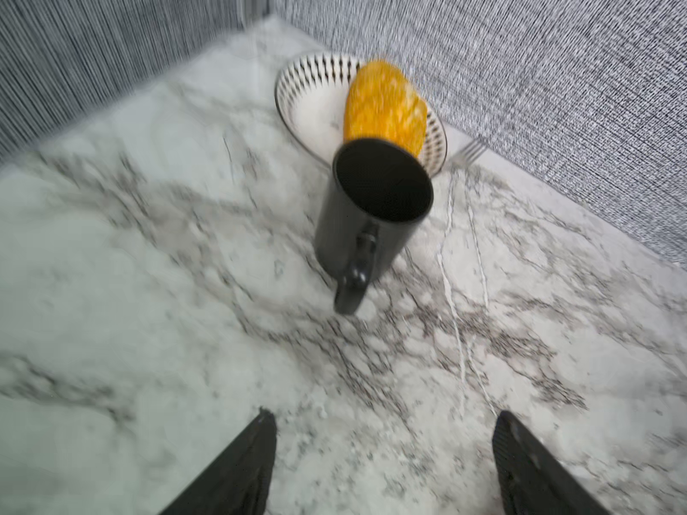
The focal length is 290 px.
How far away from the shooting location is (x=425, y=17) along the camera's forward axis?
1.279ft

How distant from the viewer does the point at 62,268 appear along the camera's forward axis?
0.210m

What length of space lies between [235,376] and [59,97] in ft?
0.925

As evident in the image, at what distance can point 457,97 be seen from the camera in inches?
16.86

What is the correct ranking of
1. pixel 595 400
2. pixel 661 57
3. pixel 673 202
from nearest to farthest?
pixel 595 400
pixel 661 57
pixel 673 202

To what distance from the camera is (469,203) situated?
0.345m

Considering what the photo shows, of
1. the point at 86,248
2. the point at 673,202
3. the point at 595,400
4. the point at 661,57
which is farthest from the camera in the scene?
the point at 673,202

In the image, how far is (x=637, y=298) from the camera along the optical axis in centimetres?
35.1

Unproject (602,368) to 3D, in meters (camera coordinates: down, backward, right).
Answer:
(0.114, -0.280, 0.284)

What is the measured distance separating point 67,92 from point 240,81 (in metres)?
0.144

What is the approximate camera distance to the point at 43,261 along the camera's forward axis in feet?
0.690

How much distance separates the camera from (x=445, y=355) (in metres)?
0.244

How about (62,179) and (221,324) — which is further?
(62,179)

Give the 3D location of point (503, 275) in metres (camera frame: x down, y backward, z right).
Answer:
(0.019, -0.303, 0.180)

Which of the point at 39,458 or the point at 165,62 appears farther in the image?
the point at 165,62

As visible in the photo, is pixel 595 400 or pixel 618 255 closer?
pixel 595 400

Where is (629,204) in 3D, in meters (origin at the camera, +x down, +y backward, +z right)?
(-0.080, -0.411, 0.462)

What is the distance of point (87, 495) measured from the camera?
0.165m

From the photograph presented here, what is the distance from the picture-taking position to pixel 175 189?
0.836 feet

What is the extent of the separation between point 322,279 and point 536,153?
0.408 meters

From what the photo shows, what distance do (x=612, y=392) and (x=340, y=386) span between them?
0.972 ft

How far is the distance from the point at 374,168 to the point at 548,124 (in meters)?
0.355

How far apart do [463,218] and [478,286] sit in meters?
0.083
